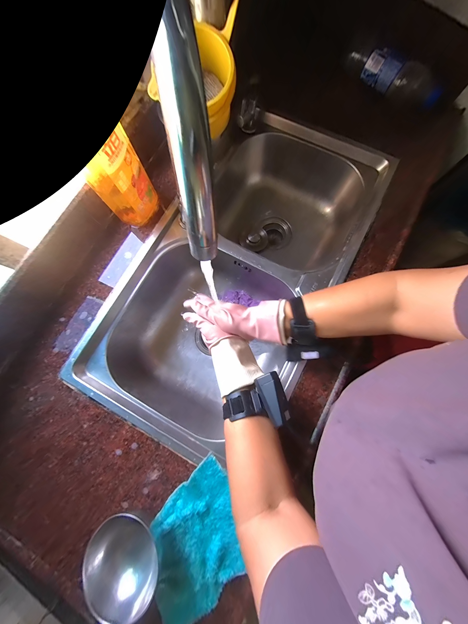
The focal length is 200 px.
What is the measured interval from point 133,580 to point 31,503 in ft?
0.698

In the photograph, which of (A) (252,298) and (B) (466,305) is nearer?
(B) (466,305)

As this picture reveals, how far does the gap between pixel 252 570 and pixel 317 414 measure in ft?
0.706

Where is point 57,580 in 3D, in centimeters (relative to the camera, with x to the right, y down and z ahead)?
(-27.7, 42.1, 30.9)

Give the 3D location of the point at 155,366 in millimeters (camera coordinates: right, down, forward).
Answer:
(-206, 143, 518)

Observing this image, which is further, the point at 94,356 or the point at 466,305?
the point at 94,356

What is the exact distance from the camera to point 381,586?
0.122 m

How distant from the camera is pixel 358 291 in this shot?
25.6 cm

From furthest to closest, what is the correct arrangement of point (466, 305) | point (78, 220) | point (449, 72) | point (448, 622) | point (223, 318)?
point (449, 72), point (78, 220), point (223, 318), point (466, 305), point (448, 622)

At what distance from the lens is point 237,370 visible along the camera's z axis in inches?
12.14

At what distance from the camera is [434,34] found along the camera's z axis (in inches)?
16.22

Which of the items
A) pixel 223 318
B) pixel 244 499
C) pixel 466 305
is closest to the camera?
pixel 466 305

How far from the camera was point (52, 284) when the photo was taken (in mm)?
366

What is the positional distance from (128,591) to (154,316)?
0.462 meters

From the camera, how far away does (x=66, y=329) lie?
1.266 feet

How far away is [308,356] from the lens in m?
0.325

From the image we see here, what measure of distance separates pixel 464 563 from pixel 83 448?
1.540 ft

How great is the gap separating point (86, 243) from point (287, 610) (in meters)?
0.545

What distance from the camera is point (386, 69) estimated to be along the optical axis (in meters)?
0.421

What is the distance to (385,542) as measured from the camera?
0.428 feet

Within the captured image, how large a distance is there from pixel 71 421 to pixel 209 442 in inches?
9.88

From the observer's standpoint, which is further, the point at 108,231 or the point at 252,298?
the point at 252,298

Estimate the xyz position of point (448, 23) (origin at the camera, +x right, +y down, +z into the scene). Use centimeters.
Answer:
(42.3, -56.7, 38.8)
